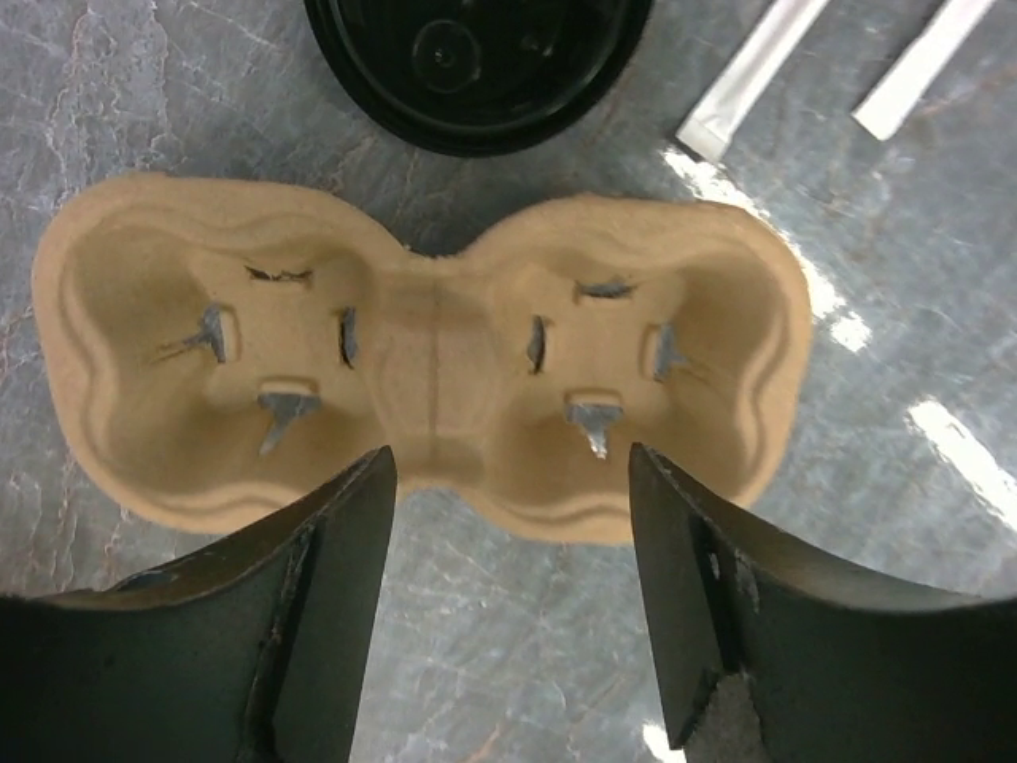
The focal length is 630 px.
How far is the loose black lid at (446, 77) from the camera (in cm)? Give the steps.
True size ≈ 7.3 cm
Endpoints: (337, 77), (617, 77)
Size in pixels = 617 − 337 = 280 px
Distance from the camera = focal length × true size / size in pixels = 630 × 7.3 / 280 = 16.4 cm
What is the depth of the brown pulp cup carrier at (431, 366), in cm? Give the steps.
True size ≈ 21.3 cm
Endpoints: (41, 346), (800, 385)
Size in pixels = √((800 − 41)² + (385 − 346)²) = 760 px
Distance from the camera = focal length × true size / size in pixels = 630 × 21.3 / 760 = 17.7 cm
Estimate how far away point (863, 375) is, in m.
0.23
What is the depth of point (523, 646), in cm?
26.5
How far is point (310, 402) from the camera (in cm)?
22.2
